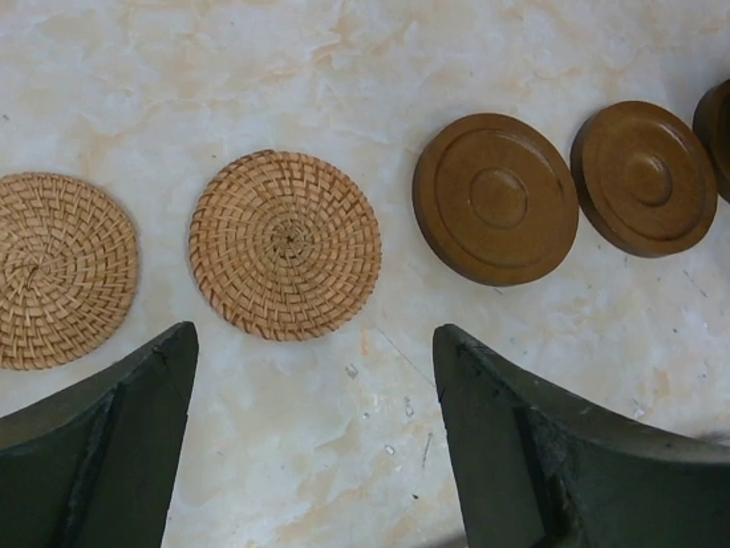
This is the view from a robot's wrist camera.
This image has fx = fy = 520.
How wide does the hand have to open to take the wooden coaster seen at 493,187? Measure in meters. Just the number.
0.108
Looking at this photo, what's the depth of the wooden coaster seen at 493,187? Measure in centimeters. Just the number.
32.1
